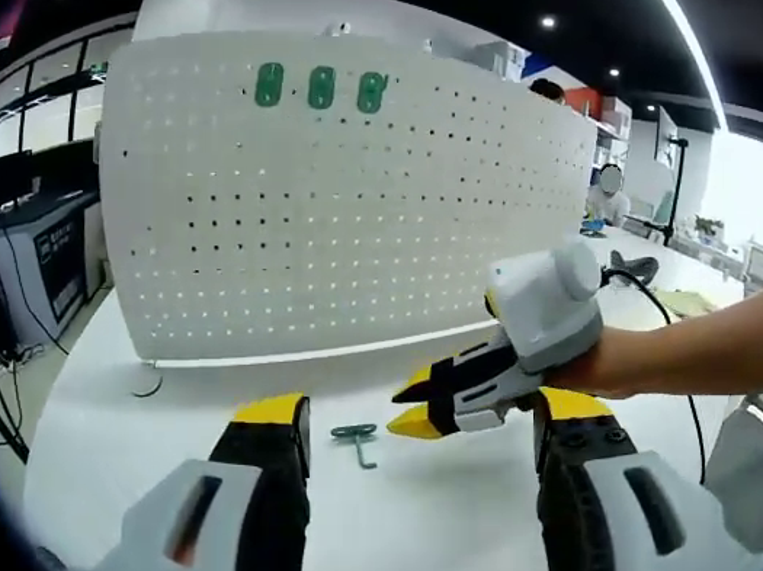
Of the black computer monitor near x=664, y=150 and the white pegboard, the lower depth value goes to the white pegboard.
